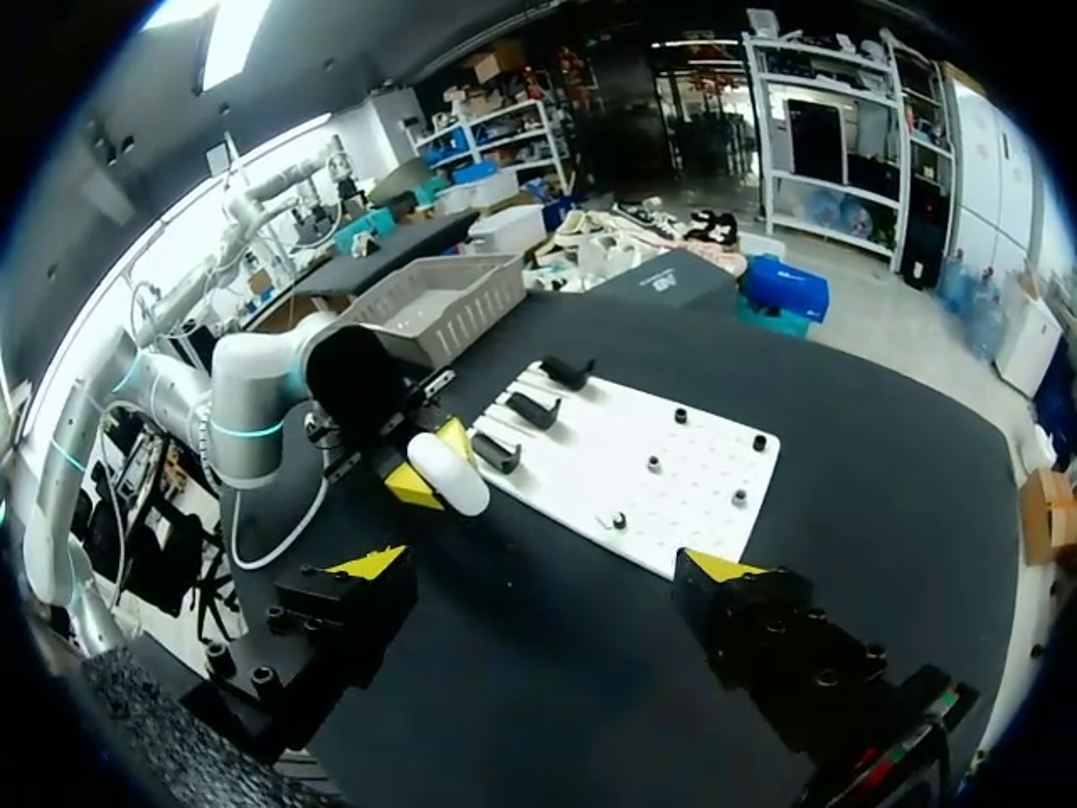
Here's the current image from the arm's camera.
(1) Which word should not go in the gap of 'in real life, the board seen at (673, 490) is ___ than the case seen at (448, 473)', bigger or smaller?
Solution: Smaller.
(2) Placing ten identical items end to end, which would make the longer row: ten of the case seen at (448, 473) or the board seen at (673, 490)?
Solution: The board.
